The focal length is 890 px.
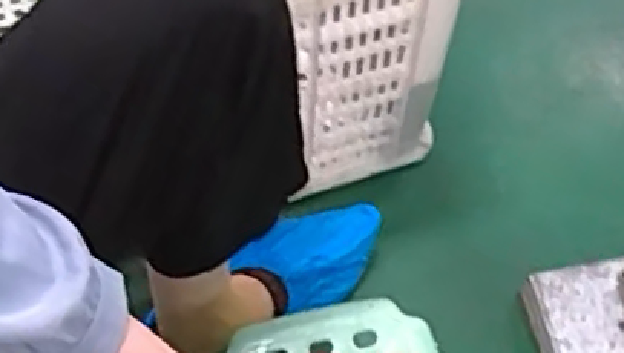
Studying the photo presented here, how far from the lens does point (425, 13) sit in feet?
2.433

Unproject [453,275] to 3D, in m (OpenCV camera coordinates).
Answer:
(0.144, 0.100, 0.924)

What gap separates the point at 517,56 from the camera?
1.125 meters

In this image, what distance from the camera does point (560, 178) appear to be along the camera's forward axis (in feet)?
3.166

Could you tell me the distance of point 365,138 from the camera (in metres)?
0.921

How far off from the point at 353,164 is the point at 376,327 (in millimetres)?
270

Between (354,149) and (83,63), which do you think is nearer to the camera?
(83,63)

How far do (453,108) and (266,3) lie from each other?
575 millimetres

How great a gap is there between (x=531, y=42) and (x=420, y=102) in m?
0.296

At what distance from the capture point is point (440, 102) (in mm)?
1057

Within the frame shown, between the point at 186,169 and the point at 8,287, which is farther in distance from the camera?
the point at 186,169

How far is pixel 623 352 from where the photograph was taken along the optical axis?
2.774ft

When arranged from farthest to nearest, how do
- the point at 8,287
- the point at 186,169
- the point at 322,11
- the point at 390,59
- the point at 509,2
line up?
the point at 509,2 → the point at 390,59 → the point at 322,11 → the point at 186,169 → the point at 8,287

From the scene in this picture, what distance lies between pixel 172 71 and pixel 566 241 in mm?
555

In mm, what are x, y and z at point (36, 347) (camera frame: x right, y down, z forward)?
(-148, 91, 487)

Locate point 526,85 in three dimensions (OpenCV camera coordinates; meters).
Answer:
(0.261, -0.112, 1.083)

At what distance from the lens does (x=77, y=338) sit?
19.55 inches

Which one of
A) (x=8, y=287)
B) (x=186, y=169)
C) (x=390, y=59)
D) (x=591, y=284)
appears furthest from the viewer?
(x=591, y=284)

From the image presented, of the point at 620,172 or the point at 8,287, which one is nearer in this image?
the point at 8,287

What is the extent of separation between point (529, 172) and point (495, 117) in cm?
9.3

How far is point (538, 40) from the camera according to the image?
1128mm

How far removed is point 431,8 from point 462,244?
0.290 meters

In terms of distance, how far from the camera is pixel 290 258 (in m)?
0.848
